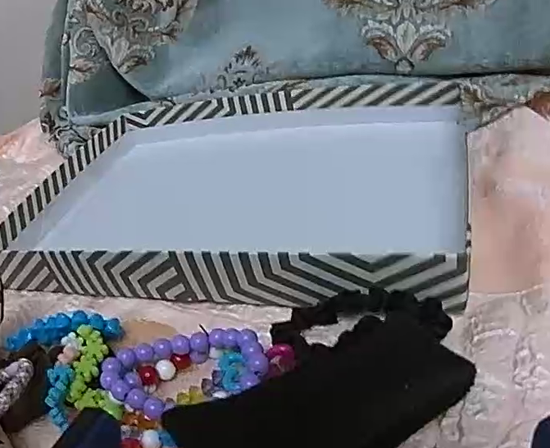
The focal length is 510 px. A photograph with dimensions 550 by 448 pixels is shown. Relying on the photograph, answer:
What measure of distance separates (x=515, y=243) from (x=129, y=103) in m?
0.488

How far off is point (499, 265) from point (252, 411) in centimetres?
15.2

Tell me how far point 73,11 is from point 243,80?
0.251m

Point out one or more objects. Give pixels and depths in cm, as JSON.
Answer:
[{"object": "pouch", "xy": [319, 433], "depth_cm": 15.2}]

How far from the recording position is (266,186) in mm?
366

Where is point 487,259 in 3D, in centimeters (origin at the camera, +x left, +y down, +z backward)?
(-11.1, 1.8, -24.7)

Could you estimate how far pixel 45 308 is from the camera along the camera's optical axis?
0.305m

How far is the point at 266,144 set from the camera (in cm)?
43.0

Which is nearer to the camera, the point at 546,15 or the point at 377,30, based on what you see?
the point at 546,15

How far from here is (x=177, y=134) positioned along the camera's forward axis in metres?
0.485

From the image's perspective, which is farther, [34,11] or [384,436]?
[34,11]

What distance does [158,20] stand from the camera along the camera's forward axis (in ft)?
1.835

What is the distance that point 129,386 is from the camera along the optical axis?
0.661ft

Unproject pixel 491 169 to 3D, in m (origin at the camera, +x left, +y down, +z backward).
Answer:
(-0.145, -0.039, -0.316)

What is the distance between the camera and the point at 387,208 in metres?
0.312

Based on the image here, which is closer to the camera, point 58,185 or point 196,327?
point 196,327

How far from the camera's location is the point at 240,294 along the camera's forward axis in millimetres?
259

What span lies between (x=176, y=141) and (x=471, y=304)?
1.125ft
